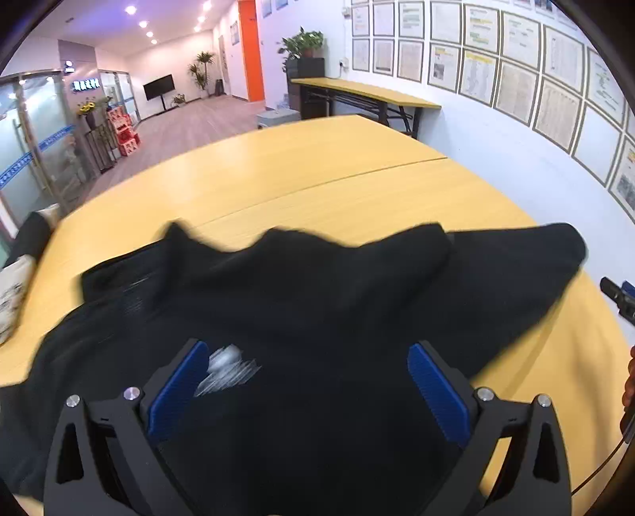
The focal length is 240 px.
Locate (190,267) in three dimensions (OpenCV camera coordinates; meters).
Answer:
(-0.135, -0.004, 0.253)

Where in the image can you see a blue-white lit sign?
[85, 84]

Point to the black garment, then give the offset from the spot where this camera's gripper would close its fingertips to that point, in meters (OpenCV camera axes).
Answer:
(317, 301), offset (0.006, -0.007, 0.095)

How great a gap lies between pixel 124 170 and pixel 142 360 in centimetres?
374.8

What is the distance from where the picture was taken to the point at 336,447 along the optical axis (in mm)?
142

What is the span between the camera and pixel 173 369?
0.082 metres

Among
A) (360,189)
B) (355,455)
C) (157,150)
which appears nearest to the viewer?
(355,455)

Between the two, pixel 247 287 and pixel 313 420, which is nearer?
pixel 313 420

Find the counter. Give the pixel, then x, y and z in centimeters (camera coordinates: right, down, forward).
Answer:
(317,178), at (1.2, -16.3, 41.5)

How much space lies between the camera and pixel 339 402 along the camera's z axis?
0.551 ft

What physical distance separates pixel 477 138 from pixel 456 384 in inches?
59.99

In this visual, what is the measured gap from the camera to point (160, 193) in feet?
1.390

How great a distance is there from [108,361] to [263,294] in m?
0.190

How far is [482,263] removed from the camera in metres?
0.255

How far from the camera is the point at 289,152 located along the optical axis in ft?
1.629

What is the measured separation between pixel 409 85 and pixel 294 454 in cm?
187.9

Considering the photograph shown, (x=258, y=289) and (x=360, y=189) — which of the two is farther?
(x=360, y=189)

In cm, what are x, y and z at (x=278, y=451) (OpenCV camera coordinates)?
(-2.3, 12.9, 14.0)

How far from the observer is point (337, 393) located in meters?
0.173

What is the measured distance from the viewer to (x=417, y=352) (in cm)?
10.5
